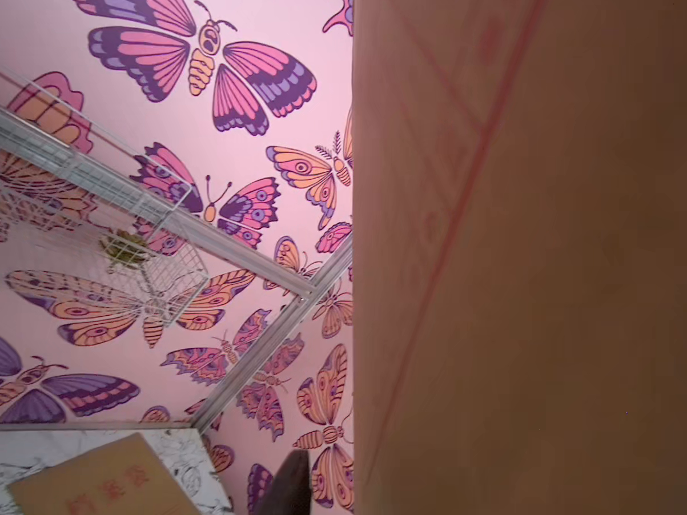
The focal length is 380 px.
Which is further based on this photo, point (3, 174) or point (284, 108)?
point (284, 108)

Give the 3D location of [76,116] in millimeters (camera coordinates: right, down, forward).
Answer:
(-309, -155, 486)

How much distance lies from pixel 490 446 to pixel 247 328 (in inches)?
33.46

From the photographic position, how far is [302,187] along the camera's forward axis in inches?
29.91

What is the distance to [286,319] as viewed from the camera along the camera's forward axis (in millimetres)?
937

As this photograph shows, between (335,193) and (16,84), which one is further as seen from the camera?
(335,193)

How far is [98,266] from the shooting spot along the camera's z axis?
60.8cm

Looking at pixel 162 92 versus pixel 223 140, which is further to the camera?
pixel 223 140

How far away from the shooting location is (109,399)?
76.6cm

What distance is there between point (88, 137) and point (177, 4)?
186 millimetres

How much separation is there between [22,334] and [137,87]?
1.227ft

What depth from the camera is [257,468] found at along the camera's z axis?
0.865 metres

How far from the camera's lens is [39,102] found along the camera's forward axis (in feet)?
1.503

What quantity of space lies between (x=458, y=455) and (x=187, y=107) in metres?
0.567

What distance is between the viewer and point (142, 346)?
2.448 feet

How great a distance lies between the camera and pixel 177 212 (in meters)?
0.612

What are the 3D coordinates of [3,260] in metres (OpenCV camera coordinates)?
(-0.422, 0.003, 0.530)
